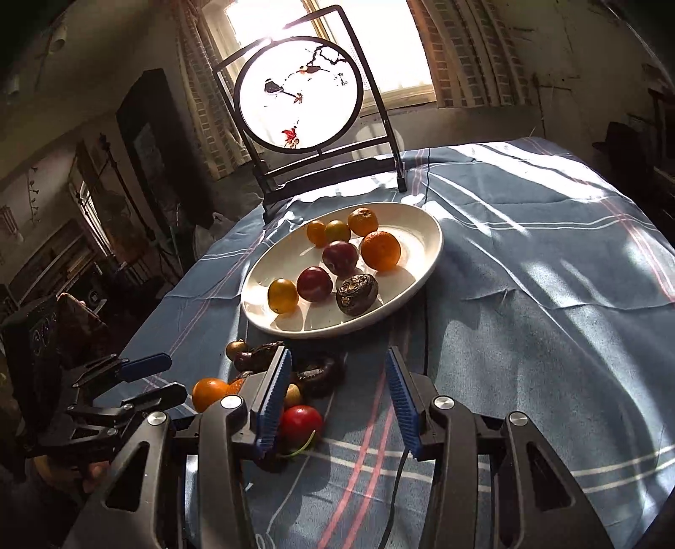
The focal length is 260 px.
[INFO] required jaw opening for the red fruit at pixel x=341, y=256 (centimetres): 4.0
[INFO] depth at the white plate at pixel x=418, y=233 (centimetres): 31.2
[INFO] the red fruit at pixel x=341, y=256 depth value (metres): 0.292
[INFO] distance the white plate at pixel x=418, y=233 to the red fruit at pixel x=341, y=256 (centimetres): 10.5
